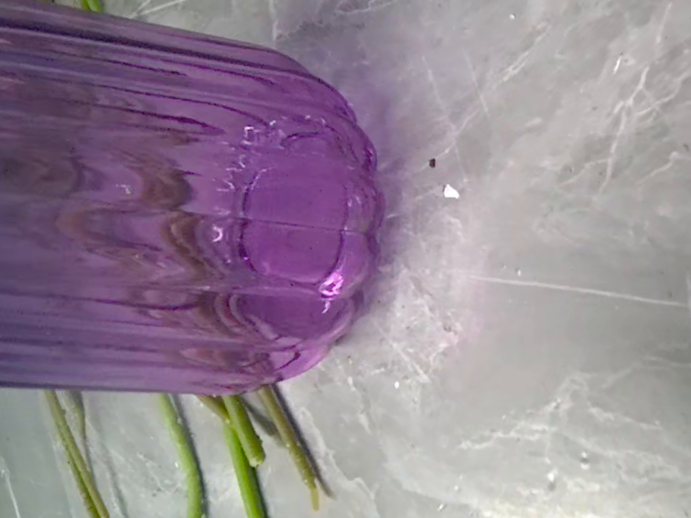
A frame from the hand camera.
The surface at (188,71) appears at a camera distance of 6.8 inches.
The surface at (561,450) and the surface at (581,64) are 3.9 inches apart.
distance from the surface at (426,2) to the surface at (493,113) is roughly 1.9 inches
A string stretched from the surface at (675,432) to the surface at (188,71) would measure 5.9 inches.
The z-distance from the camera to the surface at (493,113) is 7.1 inches.
